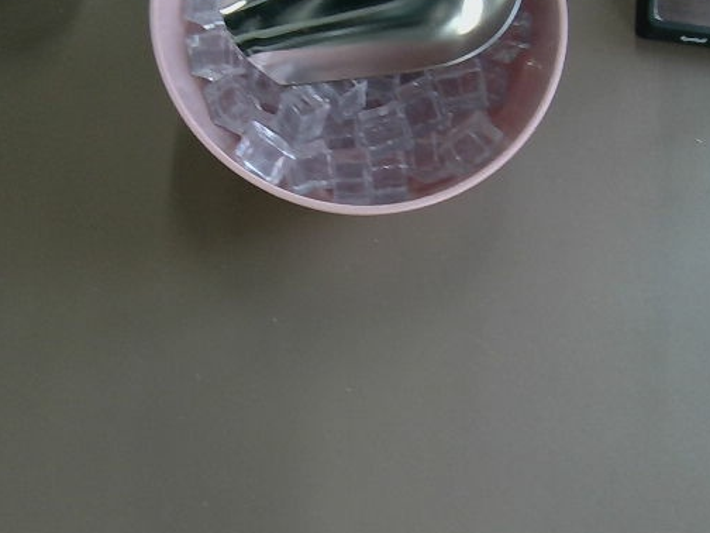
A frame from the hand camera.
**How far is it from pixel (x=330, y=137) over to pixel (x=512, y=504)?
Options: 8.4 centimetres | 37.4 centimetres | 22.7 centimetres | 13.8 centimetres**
22.7 centimetres

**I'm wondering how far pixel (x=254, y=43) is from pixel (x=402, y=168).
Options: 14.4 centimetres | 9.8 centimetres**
9.8 centimetres

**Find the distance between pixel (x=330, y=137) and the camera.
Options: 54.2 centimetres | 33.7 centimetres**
33.7 centimetres

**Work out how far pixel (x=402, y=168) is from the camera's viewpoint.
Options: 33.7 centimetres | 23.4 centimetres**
33.7 centimetres

